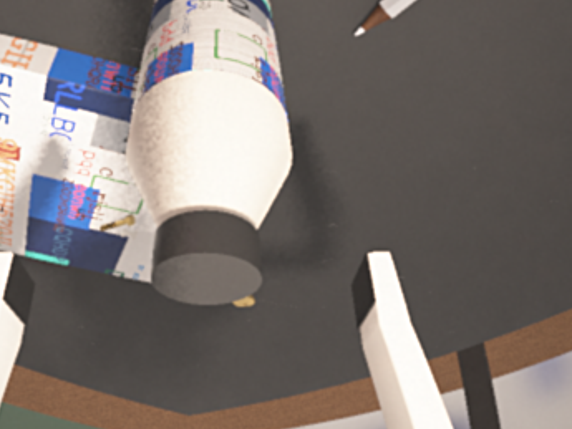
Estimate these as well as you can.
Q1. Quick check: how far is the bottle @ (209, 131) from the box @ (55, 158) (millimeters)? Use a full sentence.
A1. Taking depth into account, the bottle @ (209, 131) and the box @ (55, 158) are 155 millimeters apart.

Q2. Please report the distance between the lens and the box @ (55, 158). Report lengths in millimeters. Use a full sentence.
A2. From where the picture was taken, the box @ (55, 158) is about 244 millimeters away.

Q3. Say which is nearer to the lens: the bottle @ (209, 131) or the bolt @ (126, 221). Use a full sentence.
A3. Comparing the bottle @ (209, 131) and the bolt @ (126, 221), the smaller distance from the camera belongs to the bottle.

